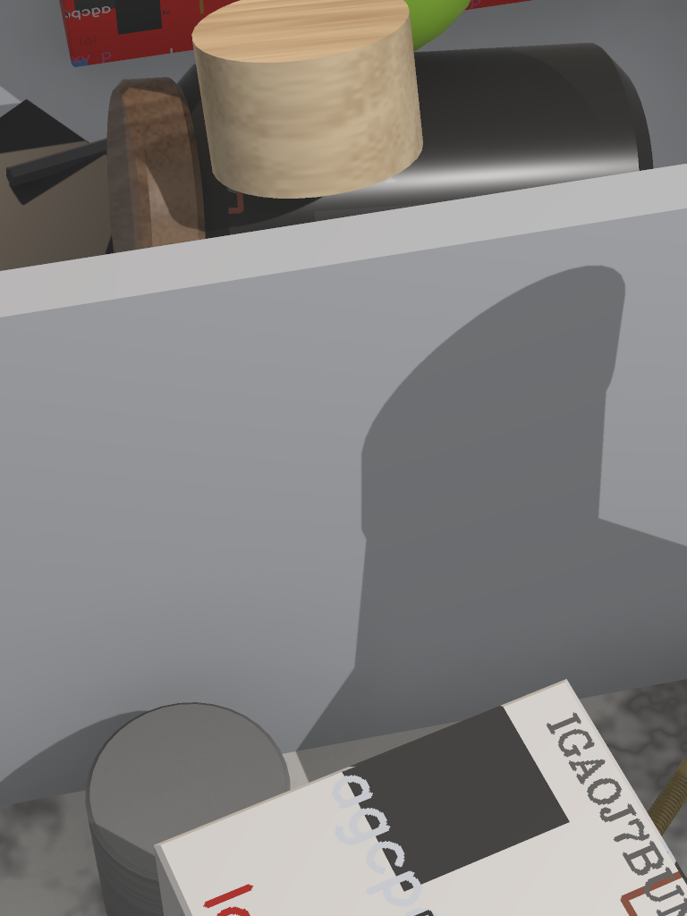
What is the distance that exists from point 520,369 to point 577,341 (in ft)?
0.041

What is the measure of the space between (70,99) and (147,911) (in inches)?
10.91

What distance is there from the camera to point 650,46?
68.6cm

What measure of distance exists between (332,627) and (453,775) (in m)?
0.178

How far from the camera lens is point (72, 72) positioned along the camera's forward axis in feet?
2.231

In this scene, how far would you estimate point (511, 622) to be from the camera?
518 millimetres

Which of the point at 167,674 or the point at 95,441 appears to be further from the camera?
the point at 167,674

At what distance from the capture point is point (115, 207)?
1.910 ft

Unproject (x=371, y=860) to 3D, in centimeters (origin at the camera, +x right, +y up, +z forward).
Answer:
(0.4, -5.6, 32.0)

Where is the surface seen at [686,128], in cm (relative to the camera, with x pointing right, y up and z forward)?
(10.0, 9.6, 66.5)

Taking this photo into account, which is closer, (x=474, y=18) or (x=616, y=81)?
(x=616, y=81)

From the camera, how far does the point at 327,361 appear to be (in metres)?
0.431

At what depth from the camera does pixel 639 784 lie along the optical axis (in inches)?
21.19

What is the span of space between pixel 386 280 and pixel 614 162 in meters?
0.158

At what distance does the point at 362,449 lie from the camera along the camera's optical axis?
0.455 metres

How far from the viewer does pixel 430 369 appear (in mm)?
440

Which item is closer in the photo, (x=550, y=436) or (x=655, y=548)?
(x=550, y=436)
